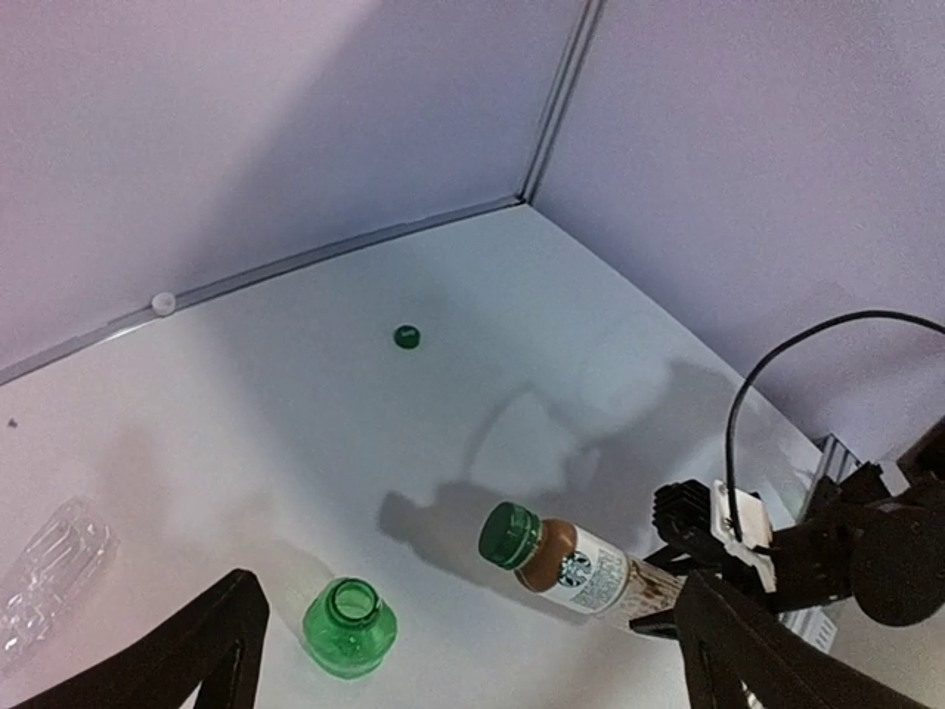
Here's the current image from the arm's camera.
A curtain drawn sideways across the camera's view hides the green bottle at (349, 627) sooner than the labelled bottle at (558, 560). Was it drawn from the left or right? left
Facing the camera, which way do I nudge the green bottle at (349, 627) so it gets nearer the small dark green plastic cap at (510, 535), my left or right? left
